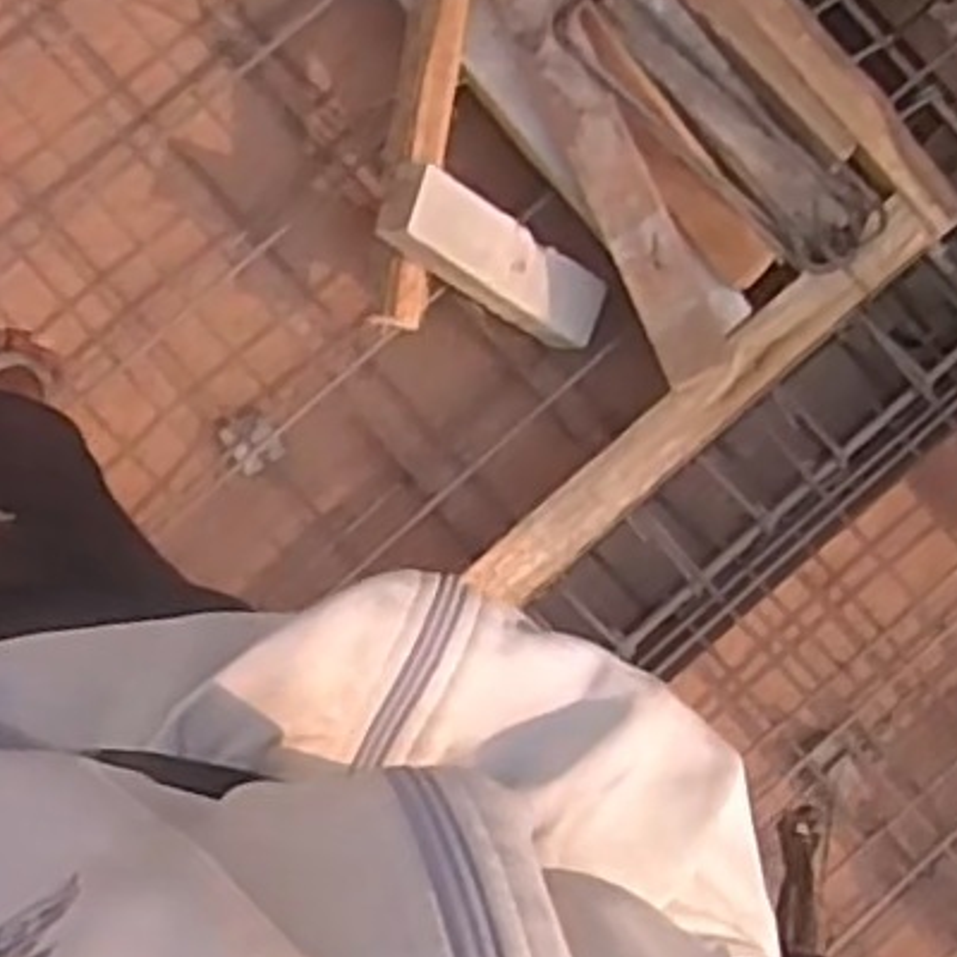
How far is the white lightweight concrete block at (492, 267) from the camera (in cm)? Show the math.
Edges: (385, 186), (596, 330)
Real size ~ 25.0 cm
Size in pixels = sqrt((596 - 385)**2 + (330 - 186)**2) = 255 px
Focal length ~ 1360 px
Distance = focal length * real size / size in pixels = 1360 * 25.0 / 255 = 133.3 cm
